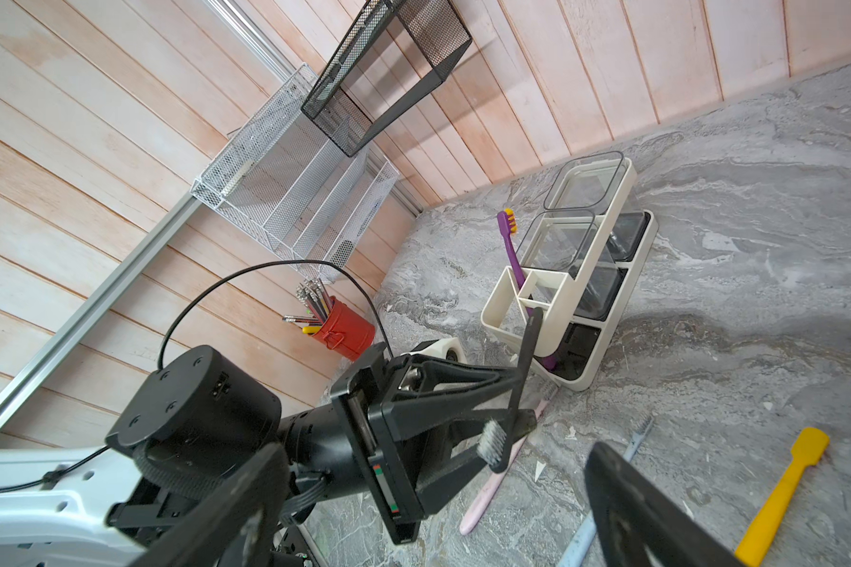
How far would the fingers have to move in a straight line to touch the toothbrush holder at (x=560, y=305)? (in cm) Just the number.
24.9
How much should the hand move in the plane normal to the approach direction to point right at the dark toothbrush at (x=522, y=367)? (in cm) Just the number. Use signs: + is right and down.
[4.9, 4.1]
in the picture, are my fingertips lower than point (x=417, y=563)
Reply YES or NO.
NO
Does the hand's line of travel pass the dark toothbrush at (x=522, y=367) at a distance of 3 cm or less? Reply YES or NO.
NO
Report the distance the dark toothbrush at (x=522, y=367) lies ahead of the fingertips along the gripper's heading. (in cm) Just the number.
8.8
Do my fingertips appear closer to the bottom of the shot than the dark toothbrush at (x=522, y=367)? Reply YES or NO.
YES
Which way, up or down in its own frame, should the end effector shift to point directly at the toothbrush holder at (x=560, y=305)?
down
